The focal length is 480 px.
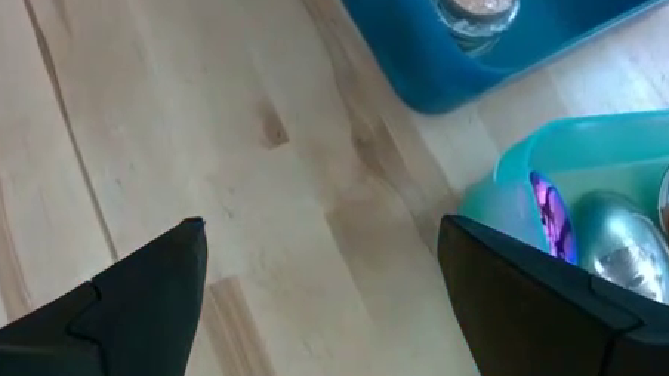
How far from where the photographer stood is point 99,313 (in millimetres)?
62

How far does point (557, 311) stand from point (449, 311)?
0.144 meters

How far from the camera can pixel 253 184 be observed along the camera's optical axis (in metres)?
0.207

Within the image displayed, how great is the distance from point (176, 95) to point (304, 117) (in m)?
0.058

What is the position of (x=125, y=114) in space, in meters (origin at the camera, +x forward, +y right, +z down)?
(0.203, -0.092, -0.032)

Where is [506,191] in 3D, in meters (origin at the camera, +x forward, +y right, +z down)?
(0.170, 0.058, 0.001)

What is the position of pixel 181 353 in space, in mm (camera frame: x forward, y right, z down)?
(87, -28, 30)

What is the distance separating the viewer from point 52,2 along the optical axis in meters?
0.207

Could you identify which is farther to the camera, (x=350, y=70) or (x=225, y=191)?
(x=350, y=70)

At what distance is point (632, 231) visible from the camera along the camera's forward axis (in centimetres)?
21.7

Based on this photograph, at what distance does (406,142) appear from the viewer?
22.4 centimetres

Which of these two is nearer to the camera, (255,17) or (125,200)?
(125,200)

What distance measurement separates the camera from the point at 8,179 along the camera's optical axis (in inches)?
7.41

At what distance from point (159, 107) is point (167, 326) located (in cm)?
14.9

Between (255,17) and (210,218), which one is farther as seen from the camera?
(255,17)

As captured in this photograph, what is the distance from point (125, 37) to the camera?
210 mm

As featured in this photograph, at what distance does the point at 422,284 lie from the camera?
0.212 m

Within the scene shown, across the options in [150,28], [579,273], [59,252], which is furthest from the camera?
[150,28]

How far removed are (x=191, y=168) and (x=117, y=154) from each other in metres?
0.032

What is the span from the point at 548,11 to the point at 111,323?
26.2cm

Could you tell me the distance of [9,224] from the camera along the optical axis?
0.185 m

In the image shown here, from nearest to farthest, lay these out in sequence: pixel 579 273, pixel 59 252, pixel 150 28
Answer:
1. pixel 579 273
2. pixel 59 252
3. pixel 150 28

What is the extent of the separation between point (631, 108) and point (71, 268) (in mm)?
270
